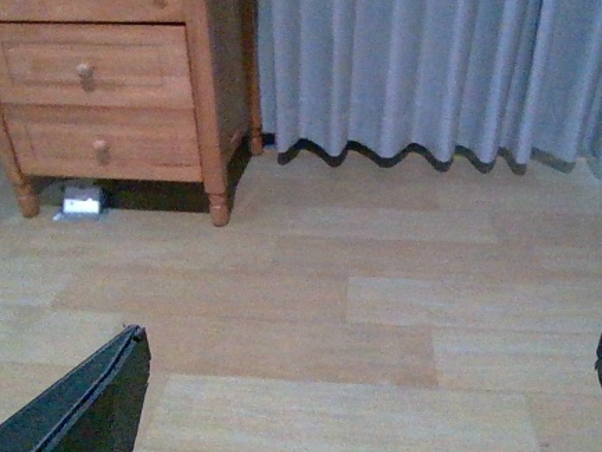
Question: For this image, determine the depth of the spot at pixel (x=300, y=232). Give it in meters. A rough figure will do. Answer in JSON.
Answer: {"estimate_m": 1.15}

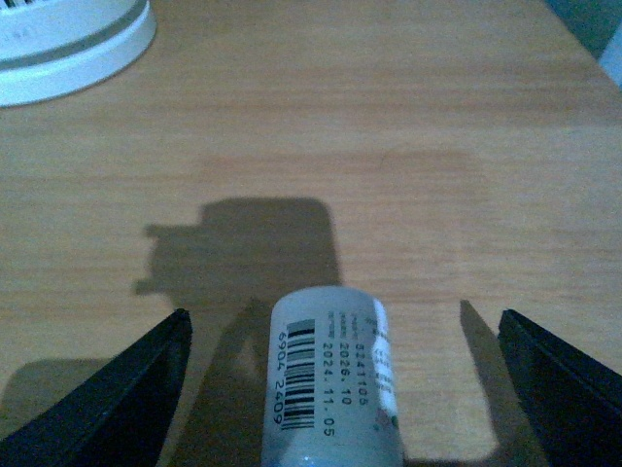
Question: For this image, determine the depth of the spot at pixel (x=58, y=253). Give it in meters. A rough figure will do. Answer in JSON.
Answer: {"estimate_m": 0.13}

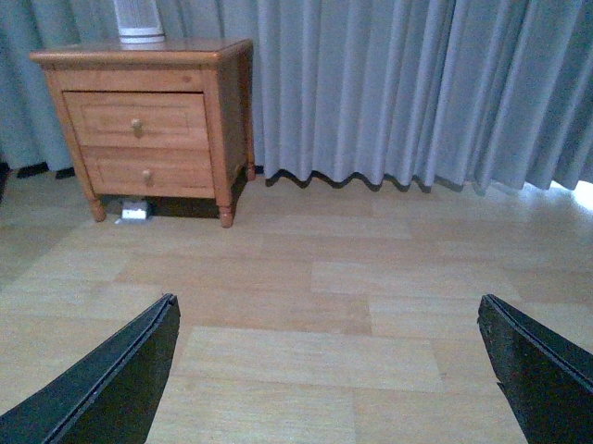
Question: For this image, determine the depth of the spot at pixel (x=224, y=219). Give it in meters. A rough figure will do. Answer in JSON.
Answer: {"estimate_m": 1.11}

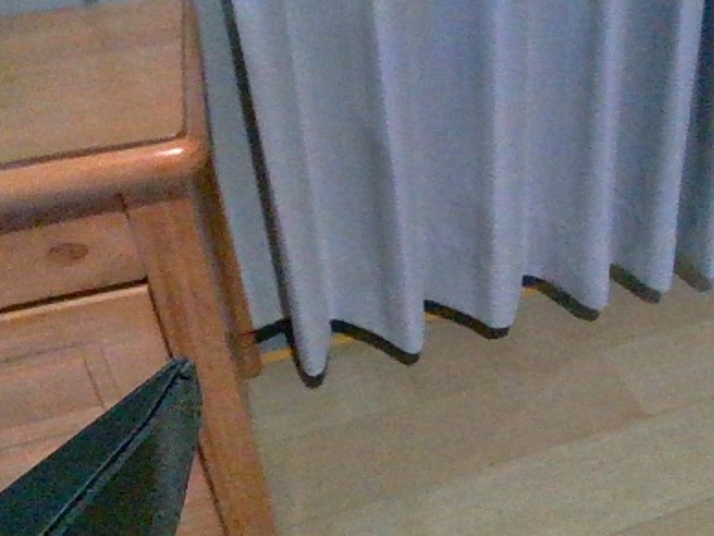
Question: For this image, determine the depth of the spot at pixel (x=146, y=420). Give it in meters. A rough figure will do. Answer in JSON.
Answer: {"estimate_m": 0.09}

